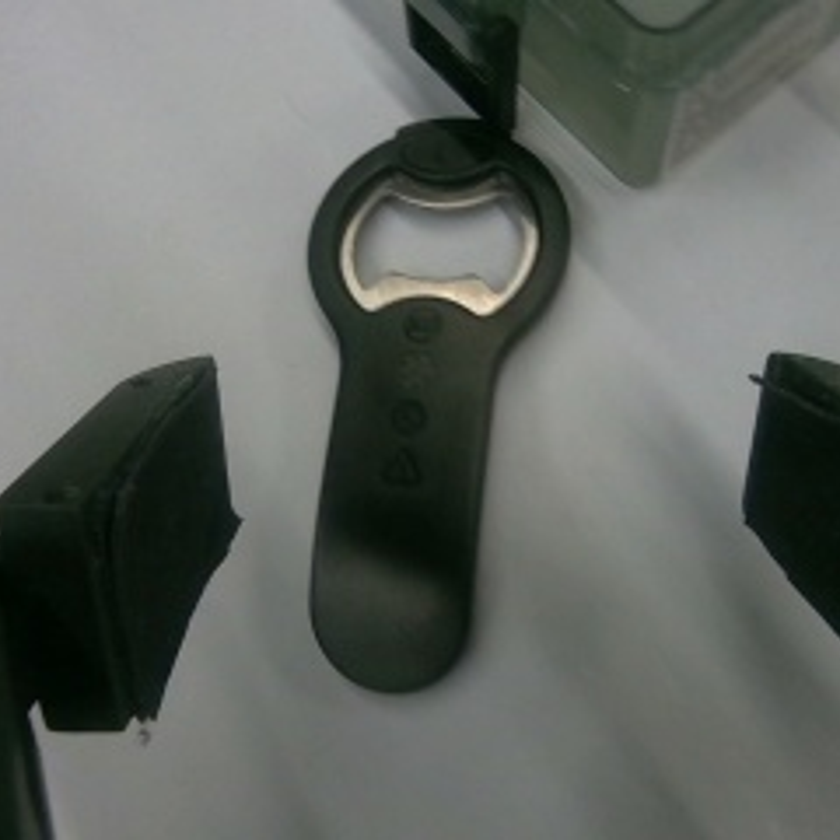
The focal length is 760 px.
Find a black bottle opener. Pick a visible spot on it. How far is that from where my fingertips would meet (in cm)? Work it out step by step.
Where the fingertips would meet: pixel (492, 478), depth ~ 11.2 cm
Black bottle opener: pixel (425, 330), depth ~ 12.9 cm
Ahead = object depth - fingertip depth = 12.9 - 11.2 = 1.7 cm
Right of the fingertips ~ -1.0 cm
Down from the fingertips ~ -2.4 cm
Total distance = sqrt(ahead**2 + right**2 + down**2) = sqrt(1.7**2 + (-1.0)**2 + (-2.4)**2) = 3.1 cm
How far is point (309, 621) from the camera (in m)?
0.123
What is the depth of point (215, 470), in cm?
9.6
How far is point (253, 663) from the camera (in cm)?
12.4
